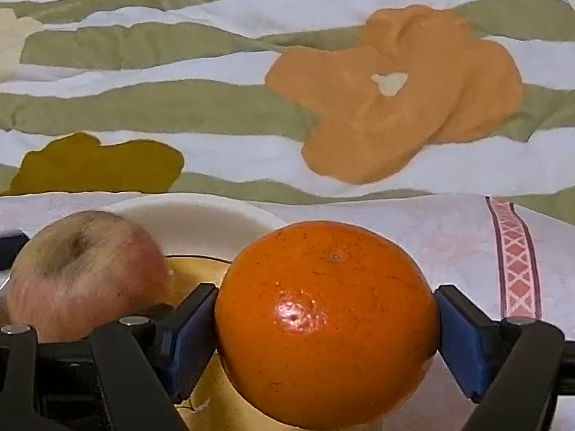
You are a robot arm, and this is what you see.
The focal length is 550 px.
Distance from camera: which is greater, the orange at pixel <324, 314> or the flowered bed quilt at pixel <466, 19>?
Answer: flowered bed quilt
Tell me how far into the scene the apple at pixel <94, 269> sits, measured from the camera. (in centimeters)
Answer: 18.9
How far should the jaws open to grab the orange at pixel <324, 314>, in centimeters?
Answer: 5.1
